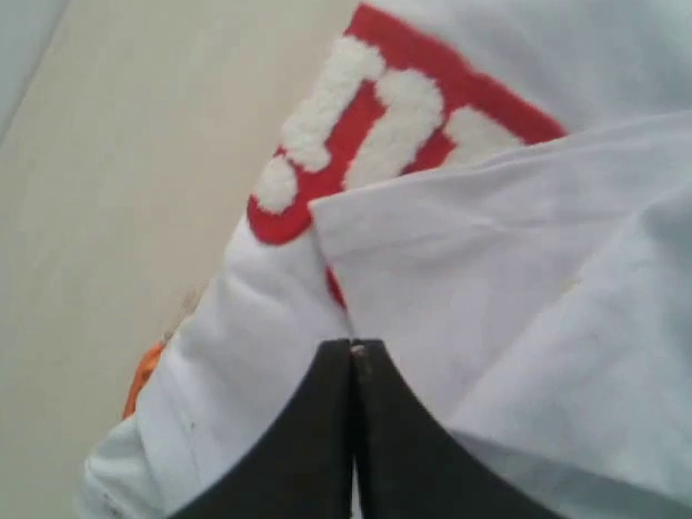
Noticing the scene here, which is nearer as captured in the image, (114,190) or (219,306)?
(219,306)

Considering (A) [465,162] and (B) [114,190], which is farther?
(B) [114,190]

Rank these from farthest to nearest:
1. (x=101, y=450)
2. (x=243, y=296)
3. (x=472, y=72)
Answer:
(x=101, y=450)
(x=243, y=296)
(x=472, y=72)

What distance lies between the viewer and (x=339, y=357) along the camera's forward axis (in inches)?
4.21

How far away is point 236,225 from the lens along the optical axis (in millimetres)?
240

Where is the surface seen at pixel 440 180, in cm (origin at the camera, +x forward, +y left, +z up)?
(16.3, -2.8, 2.4)

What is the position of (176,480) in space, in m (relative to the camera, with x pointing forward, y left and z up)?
(0.236, 0.071, -0.093)

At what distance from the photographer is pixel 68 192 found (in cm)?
30.4

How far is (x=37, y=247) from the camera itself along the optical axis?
31.3 cm

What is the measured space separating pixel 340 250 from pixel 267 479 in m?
0.112

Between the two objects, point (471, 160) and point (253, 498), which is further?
point (471, 160)

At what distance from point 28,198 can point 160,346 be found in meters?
0.144

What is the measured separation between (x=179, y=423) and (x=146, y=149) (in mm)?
135

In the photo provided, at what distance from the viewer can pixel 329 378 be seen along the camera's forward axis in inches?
3.86

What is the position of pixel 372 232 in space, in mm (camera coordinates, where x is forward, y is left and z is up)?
(173, -8, 8)

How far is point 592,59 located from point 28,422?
31.4 centimetres

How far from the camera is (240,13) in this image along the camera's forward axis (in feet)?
0.825

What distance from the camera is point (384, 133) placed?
16.5 cm

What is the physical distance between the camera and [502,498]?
6.4cm

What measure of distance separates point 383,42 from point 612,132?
0.071 metres

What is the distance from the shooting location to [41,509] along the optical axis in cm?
28.5

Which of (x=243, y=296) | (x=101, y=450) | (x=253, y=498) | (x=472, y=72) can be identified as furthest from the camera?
(x=101, y=450)

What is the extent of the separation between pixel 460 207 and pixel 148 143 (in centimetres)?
17.8
